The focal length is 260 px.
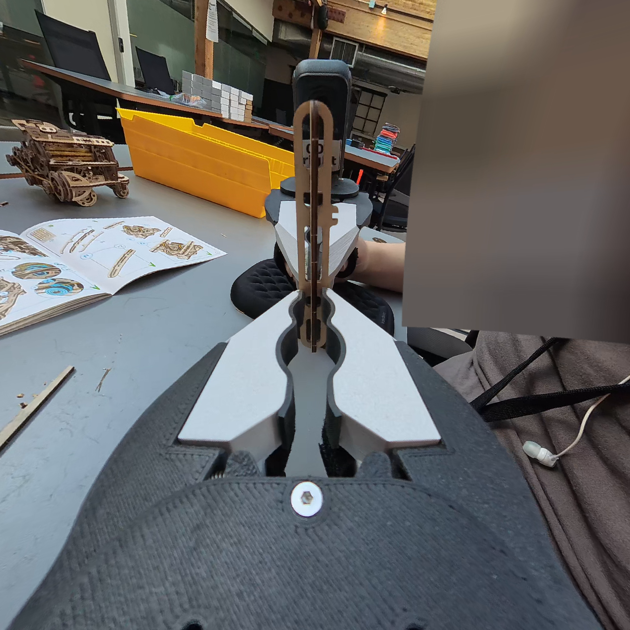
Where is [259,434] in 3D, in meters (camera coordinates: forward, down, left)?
(0.067, 0.030, 0.014)

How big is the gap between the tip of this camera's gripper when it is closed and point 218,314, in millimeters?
141

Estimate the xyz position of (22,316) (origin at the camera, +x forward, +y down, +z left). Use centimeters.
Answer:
(19.0, 0.1, 21.0)

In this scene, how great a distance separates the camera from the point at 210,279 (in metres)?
0.301

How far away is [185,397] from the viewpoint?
75mm

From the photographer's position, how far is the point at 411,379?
80 mm

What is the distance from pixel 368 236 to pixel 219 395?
573 mm

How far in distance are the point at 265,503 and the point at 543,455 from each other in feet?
0.826

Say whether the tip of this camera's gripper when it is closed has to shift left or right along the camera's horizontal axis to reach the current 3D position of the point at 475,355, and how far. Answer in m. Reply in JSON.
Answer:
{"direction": "right", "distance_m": 0.193}

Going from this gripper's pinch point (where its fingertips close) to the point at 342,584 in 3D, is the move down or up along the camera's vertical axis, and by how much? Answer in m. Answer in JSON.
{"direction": "down", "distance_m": 0.056}

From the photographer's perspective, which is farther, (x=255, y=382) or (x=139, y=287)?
(x=139, y=287)

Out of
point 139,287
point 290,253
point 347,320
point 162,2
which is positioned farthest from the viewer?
point 162,2

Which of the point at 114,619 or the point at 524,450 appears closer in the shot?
the point at 114,619

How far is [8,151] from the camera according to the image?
441mm

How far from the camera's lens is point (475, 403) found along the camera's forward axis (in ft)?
0.821

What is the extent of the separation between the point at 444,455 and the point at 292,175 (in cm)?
67.3

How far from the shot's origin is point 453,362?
1.162 feet

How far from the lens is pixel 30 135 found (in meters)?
0.299

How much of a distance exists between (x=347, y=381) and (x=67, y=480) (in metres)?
0.155

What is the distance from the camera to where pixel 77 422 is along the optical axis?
0.152 meters

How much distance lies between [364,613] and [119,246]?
0.350m

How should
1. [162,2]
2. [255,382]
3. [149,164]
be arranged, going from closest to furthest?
[255,382] → [149,164] → [162,2]

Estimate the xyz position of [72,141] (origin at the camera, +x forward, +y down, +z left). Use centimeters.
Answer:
(32.5, -21.3, 29.8)

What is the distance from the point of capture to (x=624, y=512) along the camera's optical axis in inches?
6.44

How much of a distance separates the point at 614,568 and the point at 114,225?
528 millimetres

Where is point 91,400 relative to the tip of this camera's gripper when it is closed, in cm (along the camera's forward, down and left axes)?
(1.1, 6.7, 13.8)

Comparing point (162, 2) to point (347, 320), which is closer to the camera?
point (347, 320)
